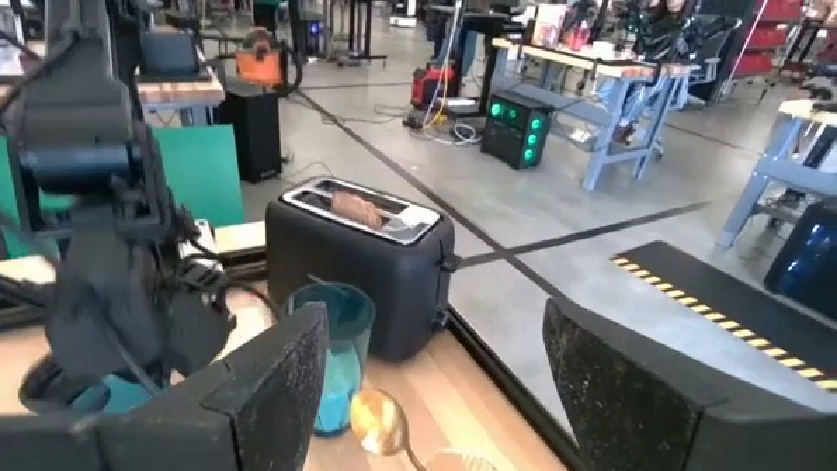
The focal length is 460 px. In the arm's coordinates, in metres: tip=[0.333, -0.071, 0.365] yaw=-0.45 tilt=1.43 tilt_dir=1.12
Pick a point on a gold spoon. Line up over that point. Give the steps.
Gold spoon: at (379, 423)
Going straight down, the gripper lands: below the picture
Offset right in the picture ≈ -0.007 m
Offset up in the picture ≈ 0.157 m
Picture right, in the arm's axes = (cos(yaw), sin(yaw)) = (cos(-0.45), sin(-0.45)) = (0.900, -0.435)
Picture up, in the arm's axes = (-sin(yaw), cos(yaw)) = (0.435, 0.900)
Move = offset right × picture right + offset up × picture up = -0.007 × (0.900, -0.435) + 0.157 × (0.435, 0.900) = (0.062, 0.144) m
Goal = tip + move = (0.333, -0.071) + (0.062, 0.144) = (0.395, 0.073) m
Length of the move = √(0.062² + 0.144²) = 0.157 m
Lined up already (within 0.02 m)? 0.157 ≥ 0.02, so no
